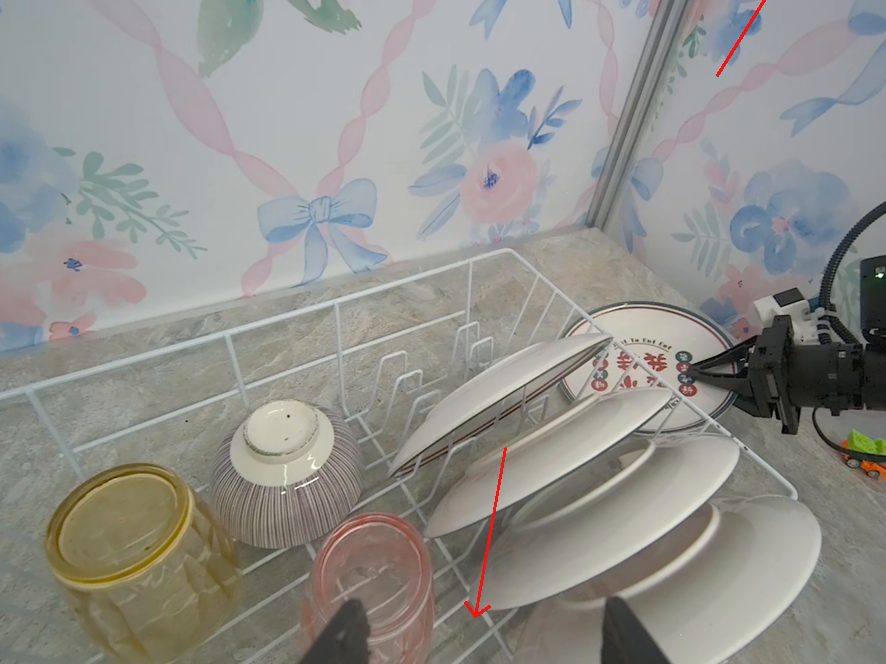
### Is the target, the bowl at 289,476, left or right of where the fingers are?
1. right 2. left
2

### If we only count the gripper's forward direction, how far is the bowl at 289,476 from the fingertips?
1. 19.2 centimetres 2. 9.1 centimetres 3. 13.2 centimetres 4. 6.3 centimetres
1

